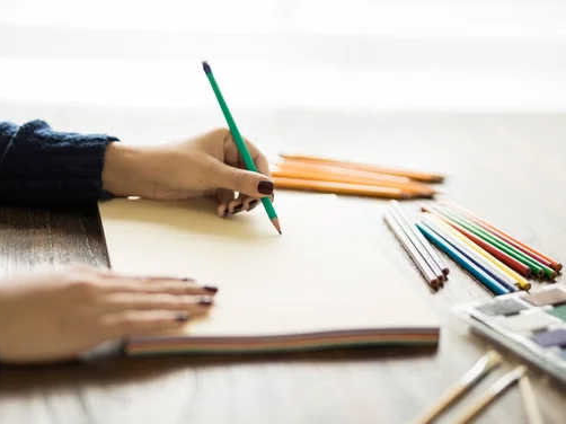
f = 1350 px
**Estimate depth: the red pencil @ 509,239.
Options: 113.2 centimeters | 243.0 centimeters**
113.2 centimeters

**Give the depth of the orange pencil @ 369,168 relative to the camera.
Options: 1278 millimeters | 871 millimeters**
1278 millimeters

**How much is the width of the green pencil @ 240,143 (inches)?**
0.2 inches

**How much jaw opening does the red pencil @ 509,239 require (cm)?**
0.6 centimeters

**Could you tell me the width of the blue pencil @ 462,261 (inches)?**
0.3 inches

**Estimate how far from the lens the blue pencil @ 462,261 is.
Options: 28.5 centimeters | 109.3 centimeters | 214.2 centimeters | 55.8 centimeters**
109.3 centimeters

